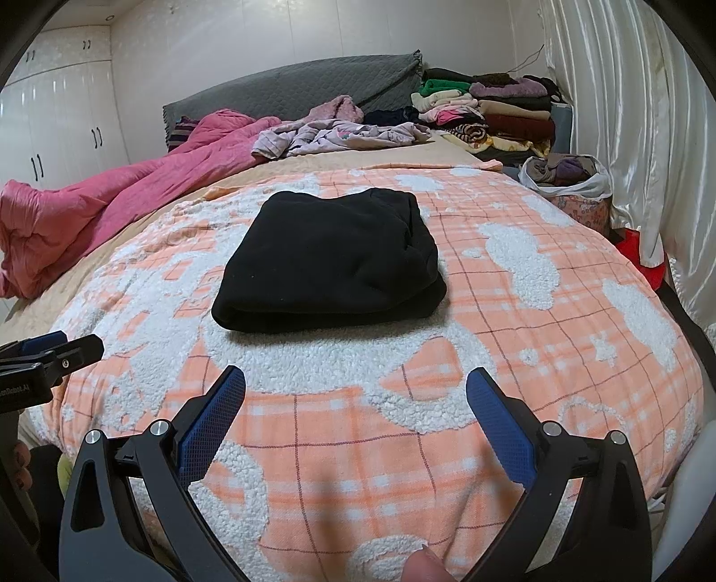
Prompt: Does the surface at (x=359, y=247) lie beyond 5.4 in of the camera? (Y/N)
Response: Y

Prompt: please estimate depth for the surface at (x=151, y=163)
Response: 94.4 cm

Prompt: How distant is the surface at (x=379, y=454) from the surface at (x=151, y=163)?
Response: 148.4 cm

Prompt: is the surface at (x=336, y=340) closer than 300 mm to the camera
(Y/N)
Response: Y

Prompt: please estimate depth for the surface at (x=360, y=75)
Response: 157.5 cm

